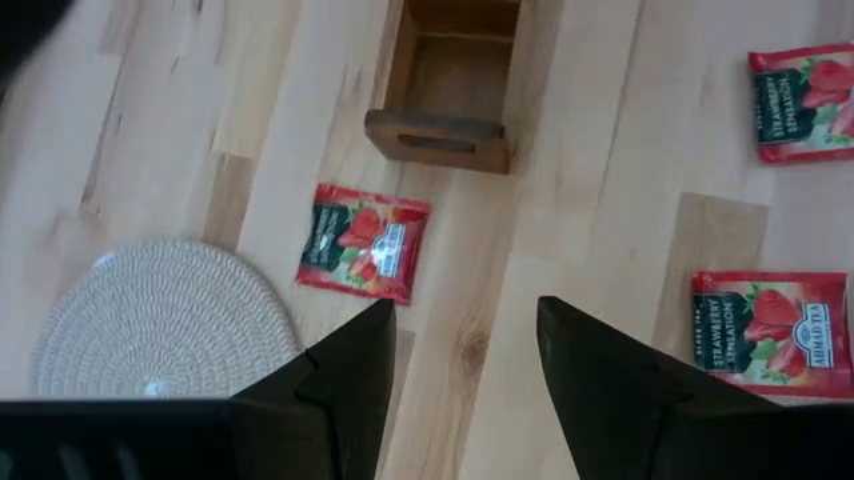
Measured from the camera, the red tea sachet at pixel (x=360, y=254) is 26.8 cm away.
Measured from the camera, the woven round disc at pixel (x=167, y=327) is 28.0 cm away.
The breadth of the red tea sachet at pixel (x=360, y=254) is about 7.0 cm.
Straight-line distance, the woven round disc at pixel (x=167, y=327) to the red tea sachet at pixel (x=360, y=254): 13.8 cm.
